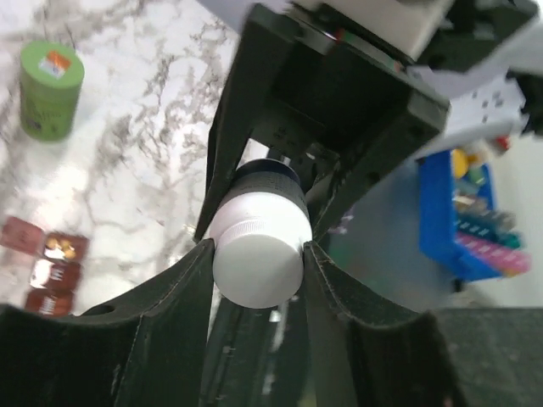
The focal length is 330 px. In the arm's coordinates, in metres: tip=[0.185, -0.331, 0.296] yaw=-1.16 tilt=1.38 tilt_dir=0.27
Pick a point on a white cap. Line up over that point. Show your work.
White cap: at (259, 231)
Spot straight below the gripper: (259, 249)
Gap right in the picture ~ -0.010 m
Gap up in the picture ~ 0.002 m
Picture right, in the arm's axes = (cos(yaw), sin(yaw)) = (cos(-1.16), sin(-1.16)) = (0.399, -0.917)
Picture up, in the arm's axes = (-sin(yaw), cos(yaw)) = (0.917, 0.399)
Move = gap right * picture right + gap up * picture up = -0.010 * (0.399, -0.917) + 0.002 * (0.917, 0.399) = (-0.002, 0.010) m
Target = tip + move = (0.185, -0.331) + (-0.002, 0.010) = (0.183, -0.321) m
Distance to move = sqrt((-0.002)**2 + 0.010**2) = 0.010 m
Lined up to begin with (within 0.02 m)? 0.010 < 0.02, so yes
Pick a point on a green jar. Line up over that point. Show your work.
Green jar: at (52, 68)
Spot straight below the gripper: (259, 249)
Gap right in the picture ~ -0.121 m
Gap up in the picture ~ 0.196 m
Picture right, in the arm's axes = (cos(yaw), sin(yaw)) = (cos(-1.16), sin(-1.16)) = (0.399, -0.917)
Picture up, in the arm's axes = (-sin(yaw), cos(yaw)) = (0.917, 0.399)
Move = gap right * picture right + gap up * picture up = -0.121 * (0.399, -0.917) + 0.196 * (0.917, 0.399) = (0.131, 0.189) m
Target = tip + move = (0.185, -0.331) + (0.131, 0.189) = (0.316, -0.142) m
Distance to move = sqrt(0.131**2 + 0.189**2) = 0.230 m
Lined up to begin with (within 0.02 m)? 0.230 >= 0.02, so no
